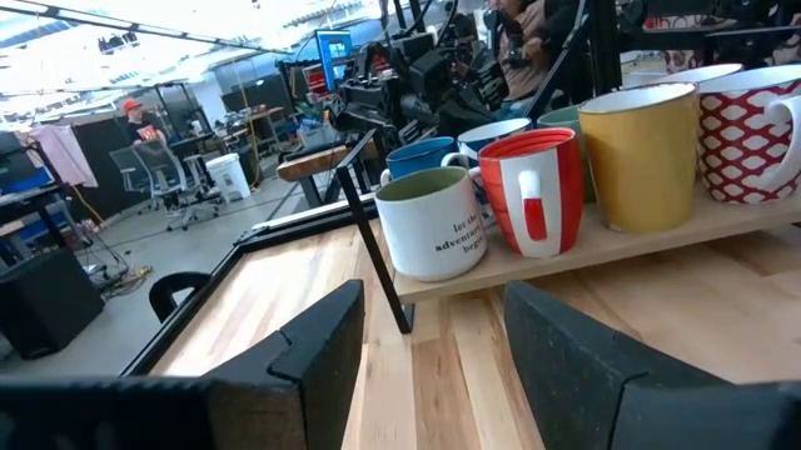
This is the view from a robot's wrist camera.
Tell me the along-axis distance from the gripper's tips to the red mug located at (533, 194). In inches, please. 8.5 inches
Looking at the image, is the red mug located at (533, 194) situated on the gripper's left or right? right
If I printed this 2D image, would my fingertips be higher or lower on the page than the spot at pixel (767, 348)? higher
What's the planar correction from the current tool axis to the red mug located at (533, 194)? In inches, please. right: 3.7 inches, down: 1.1 inches
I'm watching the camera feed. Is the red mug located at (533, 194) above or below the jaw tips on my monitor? above
